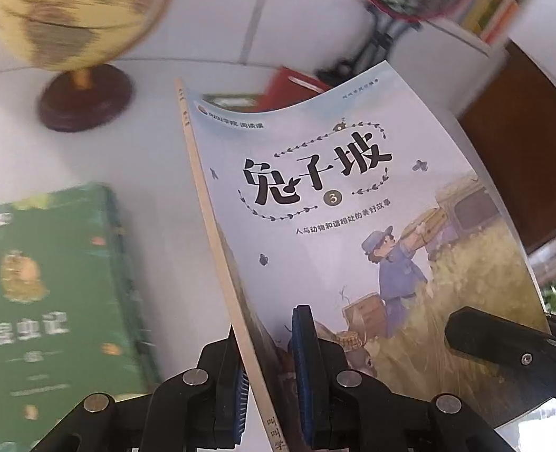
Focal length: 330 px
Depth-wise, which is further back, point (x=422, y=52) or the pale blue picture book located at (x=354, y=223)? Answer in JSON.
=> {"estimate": "point (x=422, y=52)"}
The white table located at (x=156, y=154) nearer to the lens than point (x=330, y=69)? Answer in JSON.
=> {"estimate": true}
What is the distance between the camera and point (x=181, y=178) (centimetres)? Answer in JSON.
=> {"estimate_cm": 34.3}
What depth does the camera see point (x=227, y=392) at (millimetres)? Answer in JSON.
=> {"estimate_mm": 74}
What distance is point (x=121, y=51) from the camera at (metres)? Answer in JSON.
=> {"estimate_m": 0.294}
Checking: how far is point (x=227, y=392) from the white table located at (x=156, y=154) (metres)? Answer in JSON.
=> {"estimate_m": 0.327}
